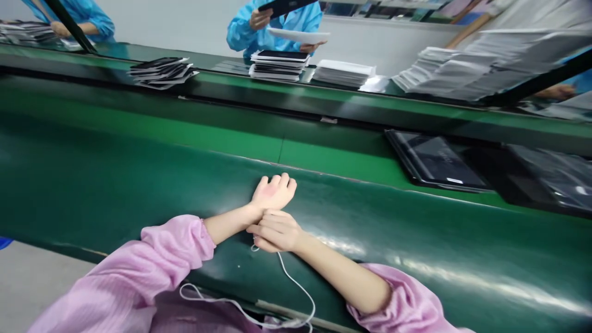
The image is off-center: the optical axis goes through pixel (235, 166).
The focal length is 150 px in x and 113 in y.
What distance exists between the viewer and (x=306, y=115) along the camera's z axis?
55.1 cm

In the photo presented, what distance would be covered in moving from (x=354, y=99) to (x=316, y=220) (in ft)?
2.669

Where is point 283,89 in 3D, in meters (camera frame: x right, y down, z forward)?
(0.237, -0.509, 0.728)

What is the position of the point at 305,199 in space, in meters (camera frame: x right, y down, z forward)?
(0.161, 0.101, 0.338)

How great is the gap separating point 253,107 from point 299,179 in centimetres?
41.4

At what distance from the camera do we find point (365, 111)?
71.6 centimetres

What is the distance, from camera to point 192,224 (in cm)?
23.4

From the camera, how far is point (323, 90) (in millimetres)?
707

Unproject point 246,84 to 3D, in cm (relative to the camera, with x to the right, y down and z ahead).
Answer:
(5.6, -55.4, 74.0)

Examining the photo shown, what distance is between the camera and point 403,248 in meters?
0.280

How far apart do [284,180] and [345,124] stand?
44.6cm

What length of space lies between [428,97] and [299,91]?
22.77 inches

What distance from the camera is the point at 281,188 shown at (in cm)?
29.6

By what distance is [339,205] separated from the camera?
33.2cm

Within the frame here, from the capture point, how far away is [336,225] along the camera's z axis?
30.7 centimetres

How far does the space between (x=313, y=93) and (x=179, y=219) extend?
35.21 inches

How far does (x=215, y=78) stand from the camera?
0.748 meters
